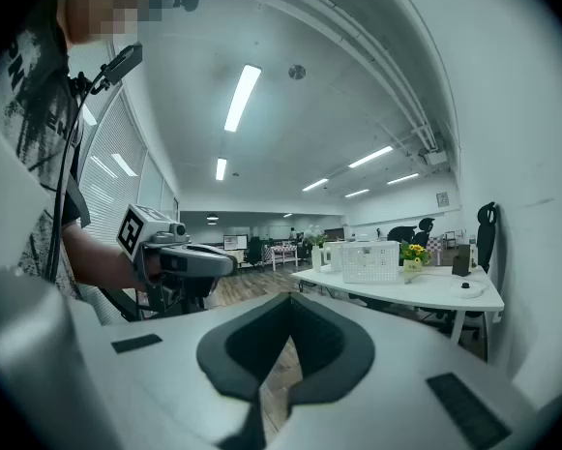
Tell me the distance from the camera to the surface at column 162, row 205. Close to 264 centimetres.
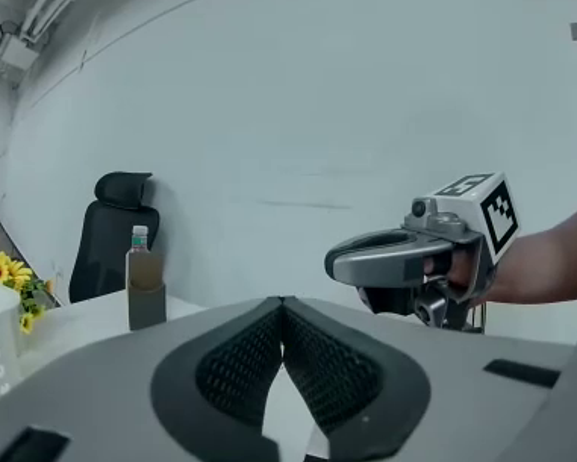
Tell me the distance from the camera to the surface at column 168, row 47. Close to 88 centimetres.
